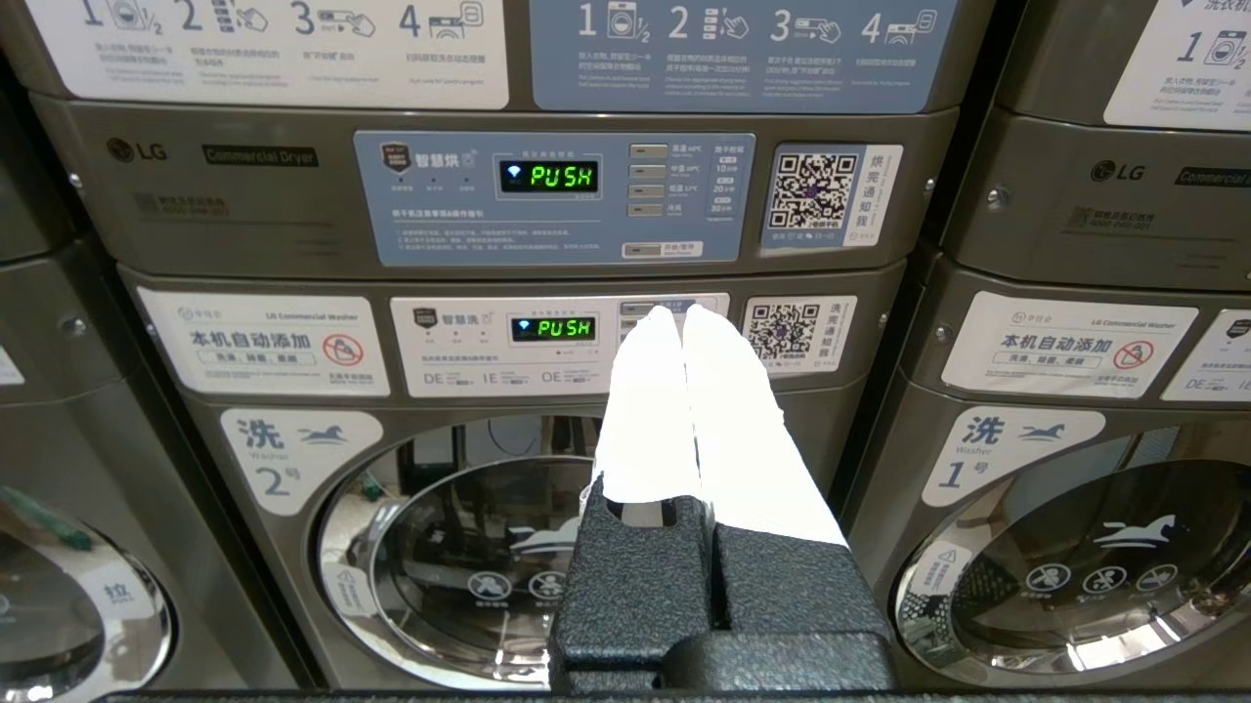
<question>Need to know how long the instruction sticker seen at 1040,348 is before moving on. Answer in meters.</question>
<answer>0.196 m</answer>
